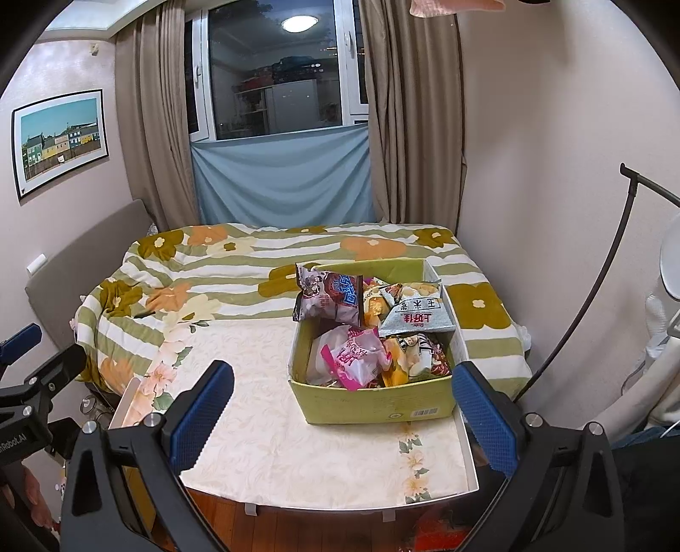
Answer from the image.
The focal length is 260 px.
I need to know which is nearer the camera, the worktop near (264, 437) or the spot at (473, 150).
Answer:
Closer: the worktop near (264, 437)
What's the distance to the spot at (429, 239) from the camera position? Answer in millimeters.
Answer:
The camera is 1290 millimeters from the spot at (429, 239).
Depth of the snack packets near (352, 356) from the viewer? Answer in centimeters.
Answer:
Approximately 33.5 centimeters.
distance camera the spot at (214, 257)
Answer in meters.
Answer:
It's roughly 1.241 meters from the lens.
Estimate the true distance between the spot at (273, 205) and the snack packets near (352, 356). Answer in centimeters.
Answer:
approx 154.3 centimeters
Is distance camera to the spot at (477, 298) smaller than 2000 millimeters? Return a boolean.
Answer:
True
